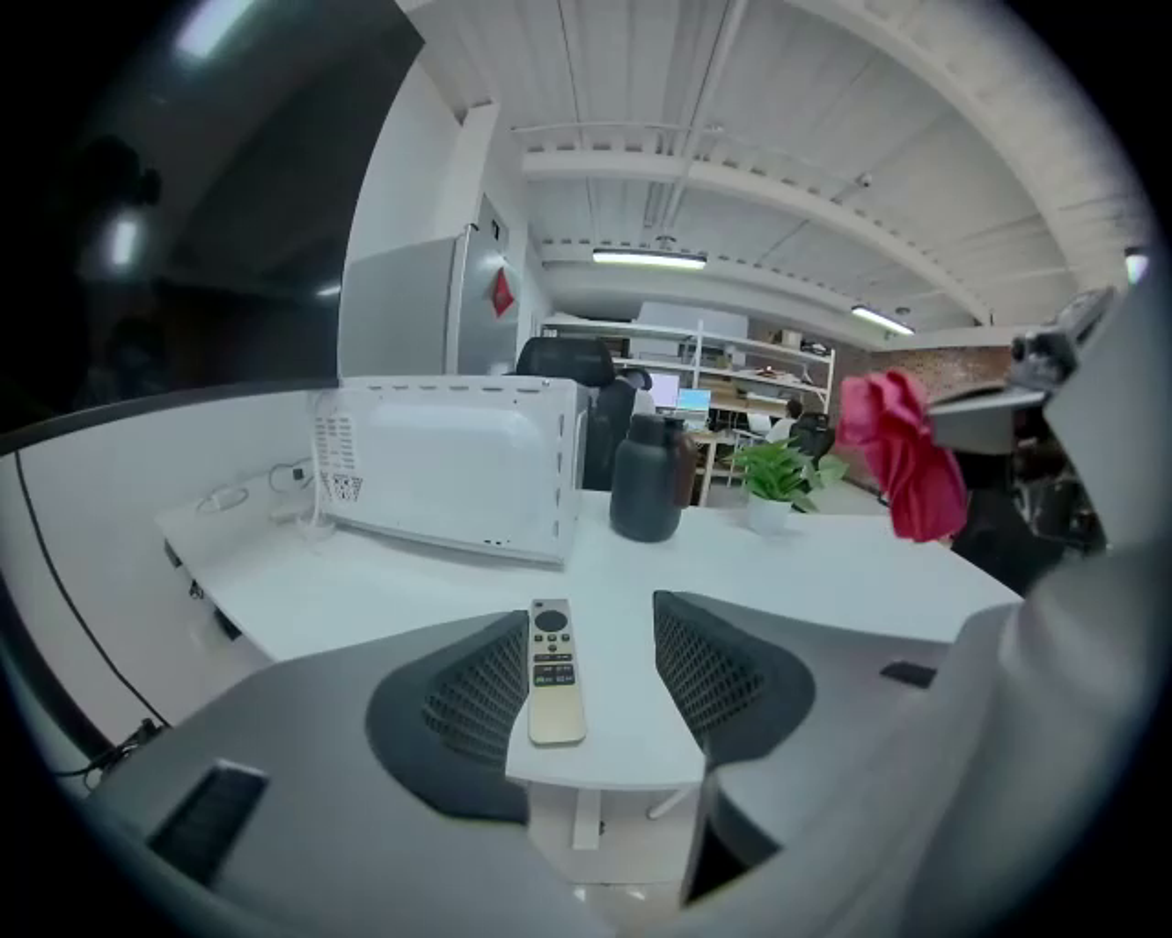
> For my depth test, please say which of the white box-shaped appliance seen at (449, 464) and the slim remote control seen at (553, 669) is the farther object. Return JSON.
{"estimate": "white box-shaped appliance"}
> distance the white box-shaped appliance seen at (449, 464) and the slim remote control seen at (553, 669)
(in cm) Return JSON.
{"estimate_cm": 26.4}
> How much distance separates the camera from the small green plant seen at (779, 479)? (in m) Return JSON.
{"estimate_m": 0.521}
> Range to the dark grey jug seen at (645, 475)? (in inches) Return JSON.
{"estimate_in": 17.6}
